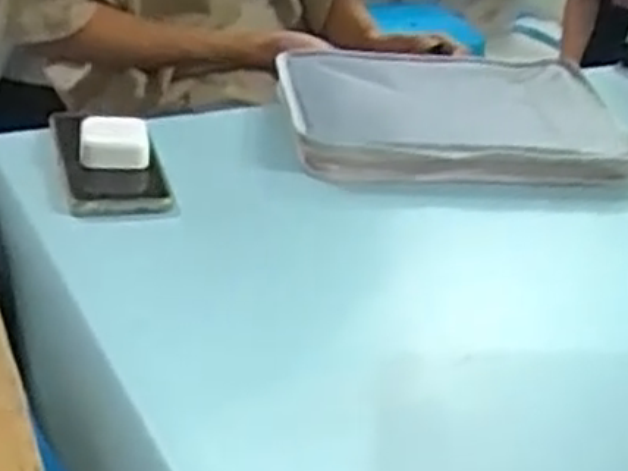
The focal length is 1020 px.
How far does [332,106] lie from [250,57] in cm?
22.2

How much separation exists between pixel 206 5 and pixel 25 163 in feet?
1.552

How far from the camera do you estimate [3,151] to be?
0.844m

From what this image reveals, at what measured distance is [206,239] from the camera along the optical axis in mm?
768

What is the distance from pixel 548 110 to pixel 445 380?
1.204 feet

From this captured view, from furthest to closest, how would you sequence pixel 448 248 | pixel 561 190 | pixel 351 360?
pixel 561 190
pixel 448 248
pixel 351 360

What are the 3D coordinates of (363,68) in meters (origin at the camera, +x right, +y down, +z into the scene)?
(0.048, -0.162, 0.987)

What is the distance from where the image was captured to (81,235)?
75.2cm

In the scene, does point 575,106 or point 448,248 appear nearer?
point 448,248

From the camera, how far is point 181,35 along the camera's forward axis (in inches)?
42.43

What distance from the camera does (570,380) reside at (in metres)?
0.648

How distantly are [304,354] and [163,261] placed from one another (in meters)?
0.137

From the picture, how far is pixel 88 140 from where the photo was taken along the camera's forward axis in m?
0.807

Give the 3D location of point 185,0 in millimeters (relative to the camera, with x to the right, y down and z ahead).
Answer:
(-152, -279, 1226)

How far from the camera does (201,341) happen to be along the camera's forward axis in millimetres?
679

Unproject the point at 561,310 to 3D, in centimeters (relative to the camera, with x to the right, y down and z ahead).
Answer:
(17.7, 5.3, 71.7)

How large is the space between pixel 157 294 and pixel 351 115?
10.88 inches

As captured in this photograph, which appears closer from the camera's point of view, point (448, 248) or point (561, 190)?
point (448, 248)

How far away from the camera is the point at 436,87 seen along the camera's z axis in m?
0.951

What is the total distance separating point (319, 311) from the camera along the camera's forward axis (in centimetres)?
70.5

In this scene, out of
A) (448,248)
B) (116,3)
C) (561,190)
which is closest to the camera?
(448,248)

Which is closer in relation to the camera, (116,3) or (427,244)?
(427,244)

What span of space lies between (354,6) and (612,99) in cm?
39.1
